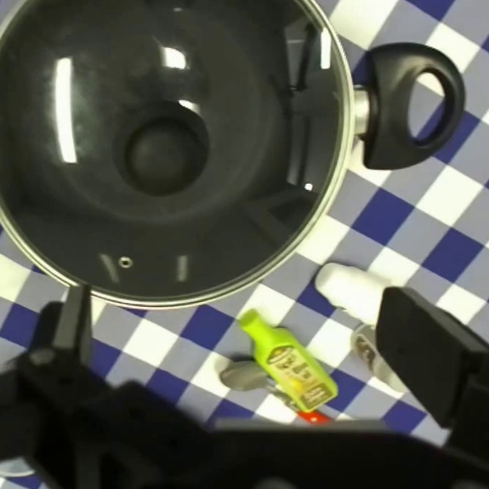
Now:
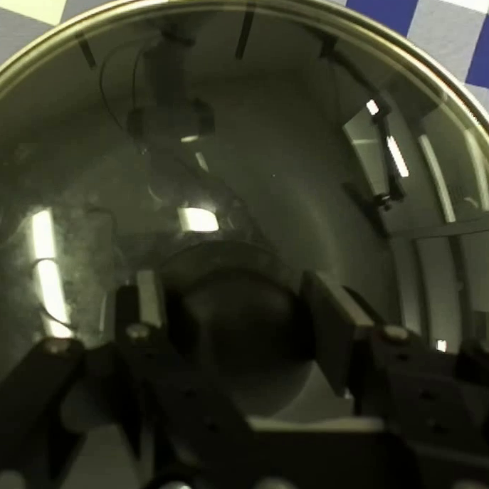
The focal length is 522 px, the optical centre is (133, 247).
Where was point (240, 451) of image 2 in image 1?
on the gripper
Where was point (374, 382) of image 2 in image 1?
on the gripper
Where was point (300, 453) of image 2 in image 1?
on the gripper
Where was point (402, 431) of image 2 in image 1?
on the gripper
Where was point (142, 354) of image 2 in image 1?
on the gripper
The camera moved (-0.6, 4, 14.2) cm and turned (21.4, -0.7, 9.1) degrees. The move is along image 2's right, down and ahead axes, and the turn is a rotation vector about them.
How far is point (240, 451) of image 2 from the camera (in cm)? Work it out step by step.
Same point in image 1: it moves with the camera, so can't triangulate
Depth by eye ~ 8.2 cm
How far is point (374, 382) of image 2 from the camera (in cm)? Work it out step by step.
Same point in image 1: it moves with the camera, so can't triangulate
Depth by eye ~ 11.6 cm
